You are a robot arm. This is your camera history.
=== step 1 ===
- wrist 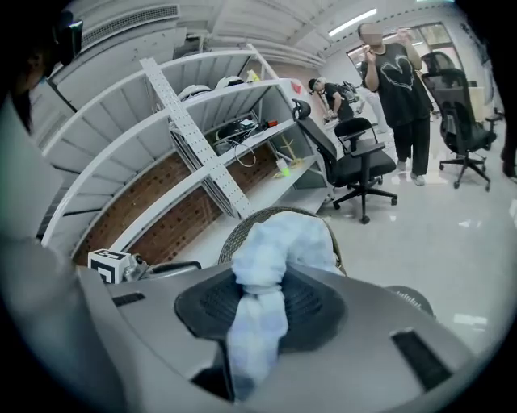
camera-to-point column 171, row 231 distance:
1.05 m
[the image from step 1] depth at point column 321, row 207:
1.41 m
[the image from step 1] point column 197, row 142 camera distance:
0.59 m
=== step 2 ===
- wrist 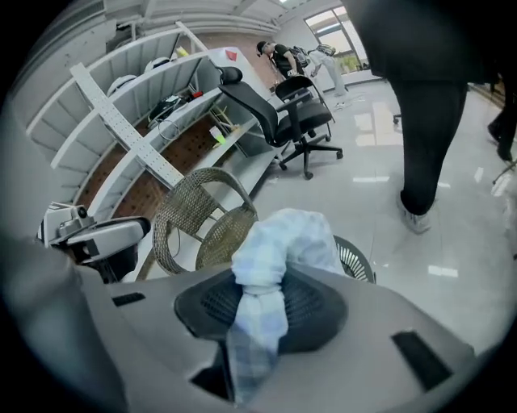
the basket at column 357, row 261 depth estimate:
0.34 m
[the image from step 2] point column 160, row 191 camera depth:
1.09 m
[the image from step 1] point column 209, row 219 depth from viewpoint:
1.25 m
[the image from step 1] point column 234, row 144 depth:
0.82 m
